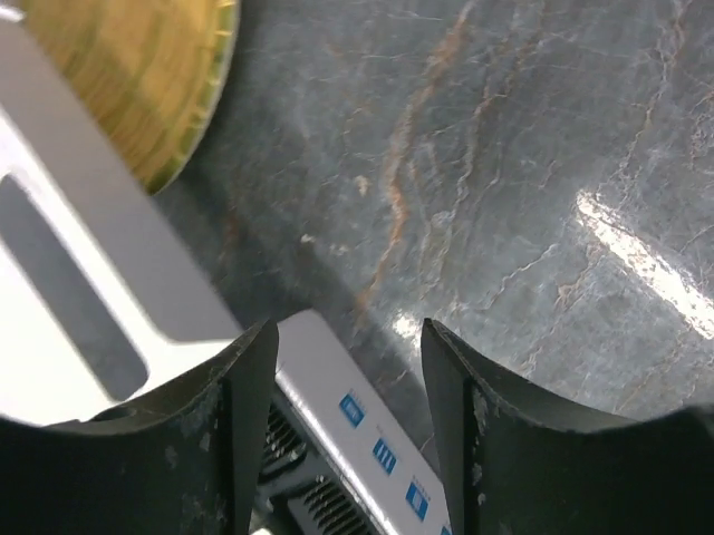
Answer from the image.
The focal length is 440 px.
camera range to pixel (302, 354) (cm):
23.0
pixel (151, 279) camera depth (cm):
19.5
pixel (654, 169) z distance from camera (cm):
18.8
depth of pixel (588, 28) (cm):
18.7
